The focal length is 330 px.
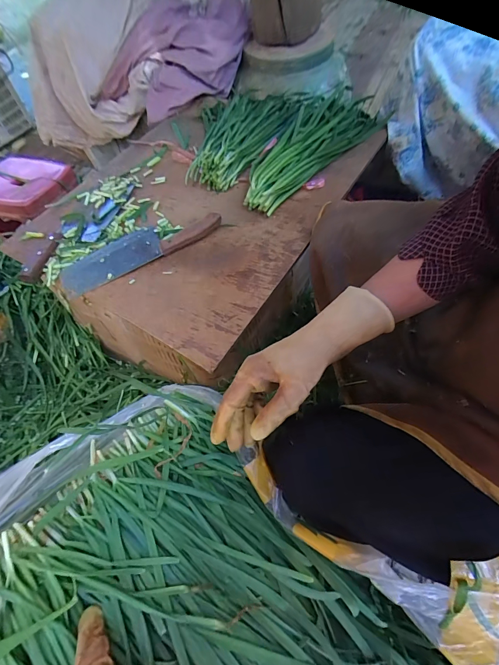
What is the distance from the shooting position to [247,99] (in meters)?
0.765

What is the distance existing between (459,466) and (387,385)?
0.435 feet

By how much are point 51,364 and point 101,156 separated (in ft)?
3.362

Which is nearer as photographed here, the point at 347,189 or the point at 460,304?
the point at 460,304

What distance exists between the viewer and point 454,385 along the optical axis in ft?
1.071

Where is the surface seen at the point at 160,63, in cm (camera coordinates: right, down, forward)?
(-24.0, -72.7, 90.0)

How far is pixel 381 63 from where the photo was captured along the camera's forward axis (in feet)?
5.490

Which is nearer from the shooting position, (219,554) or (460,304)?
(219,554)

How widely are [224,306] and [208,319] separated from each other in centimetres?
3.3

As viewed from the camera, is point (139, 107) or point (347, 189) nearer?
point (347, 189)

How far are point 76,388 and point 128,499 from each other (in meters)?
0.489

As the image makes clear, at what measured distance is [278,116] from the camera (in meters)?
0.728

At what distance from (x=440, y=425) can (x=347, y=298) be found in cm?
15.6

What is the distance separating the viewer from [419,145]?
2.171ft

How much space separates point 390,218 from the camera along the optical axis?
44.2cm

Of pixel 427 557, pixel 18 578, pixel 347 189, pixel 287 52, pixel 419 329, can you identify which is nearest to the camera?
pixel 18 578

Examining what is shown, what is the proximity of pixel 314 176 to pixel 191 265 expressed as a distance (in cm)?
29.5

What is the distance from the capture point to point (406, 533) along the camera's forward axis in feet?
0.975

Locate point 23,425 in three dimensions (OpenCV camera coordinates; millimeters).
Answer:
(-526, 217, 772)

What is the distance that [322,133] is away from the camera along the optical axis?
0.671 metres

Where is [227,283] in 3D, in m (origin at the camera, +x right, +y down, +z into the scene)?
(-0.037, -0.079, 0.540)

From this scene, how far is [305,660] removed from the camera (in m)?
0.273

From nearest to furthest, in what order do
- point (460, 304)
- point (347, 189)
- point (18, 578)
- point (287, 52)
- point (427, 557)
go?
point (18, 578), point (427, 557), point (460, 304), point (347, 189), point (287, 52)
